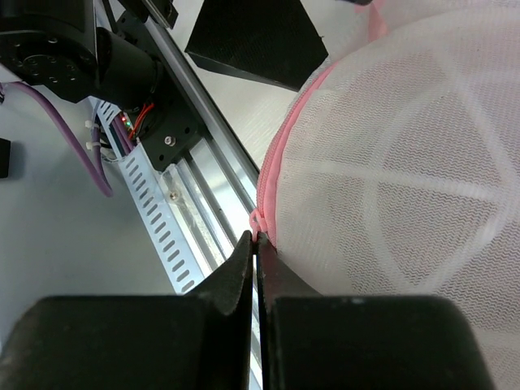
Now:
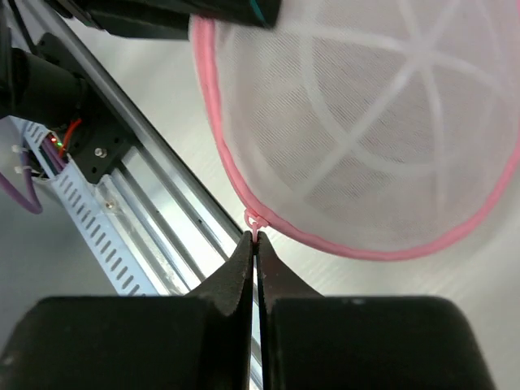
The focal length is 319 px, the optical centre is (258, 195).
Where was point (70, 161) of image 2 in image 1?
[138, 144]
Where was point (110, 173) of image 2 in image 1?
[177, 163]
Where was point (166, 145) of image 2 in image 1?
[237, 142]
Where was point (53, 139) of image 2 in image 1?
[123, 118]
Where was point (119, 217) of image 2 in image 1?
[181, 209]
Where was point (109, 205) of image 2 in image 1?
[173, 196]
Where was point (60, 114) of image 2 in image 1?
[134, 97]
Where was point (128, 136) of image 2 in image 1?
[199, 127]
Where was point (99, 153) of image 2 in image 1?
[169, 141]
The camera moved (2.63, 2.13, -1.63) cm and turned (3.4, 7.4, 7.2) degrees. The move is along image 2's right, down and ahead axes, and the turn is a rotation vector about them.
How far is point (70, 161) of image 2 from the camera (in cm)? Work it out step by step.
Same point in image 1: (138, 144)
Lens distortion: small
Corrected for the turn = (138, 144) rotated by (-3.4, -7.4, -7.2) degrees = (85, 180)
Parallax in y = 180 - 161 = 19 px
Pixels from centre = 180 - 195 = -15 px
Depth = (focal length · move down - pixels from centre · move ahead) / parallax = (319 · 2.13 - (-15) · (-1.63)) / 19 = (679.47 - 24.45) / 19 = 655.02 / 19 = 34.5 cm
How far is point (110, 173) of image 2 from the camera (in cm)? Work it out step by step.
Same point in image 1: (177, 163)
Lens distortion: small
Corrected for the turn = (177, 163) rotated by (-3.4, -7.4, -7.2) degrees = (129, 194)
Parallax in y = 194 - 173 = 21 px
Pixels from centre = 194 - 195 = -1 px
Depth = (focal length · move down - pixels from centre · move ahead) / parallax = (319 · 2.13 - (-1) · (-1.63)) / 21 = (679.47 - 1.63) / 21 = 677.84 / 21 = 32.3 cm
